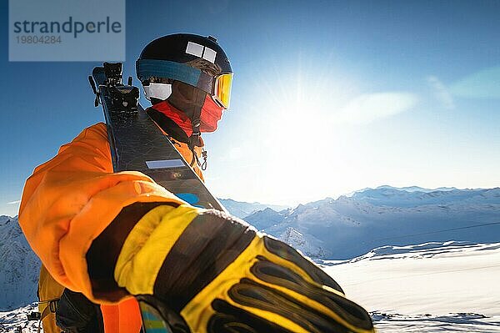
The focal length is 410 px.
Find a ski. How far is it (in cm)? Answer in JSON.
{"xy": [143, 139], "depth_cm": 88.3}
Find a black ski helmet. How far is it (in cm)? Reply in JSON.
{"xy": [188, 63], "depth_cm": 133.5}
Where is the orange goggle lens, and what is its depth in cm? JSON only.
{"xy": [223, 89], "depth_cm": 147.2}
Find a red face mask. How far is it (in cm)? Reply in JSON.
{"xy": [185, 122], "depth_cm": 127.6}
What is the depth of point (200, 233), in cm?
49.0
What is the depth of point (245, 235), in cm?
49.0
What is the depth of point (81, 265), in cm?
51.3
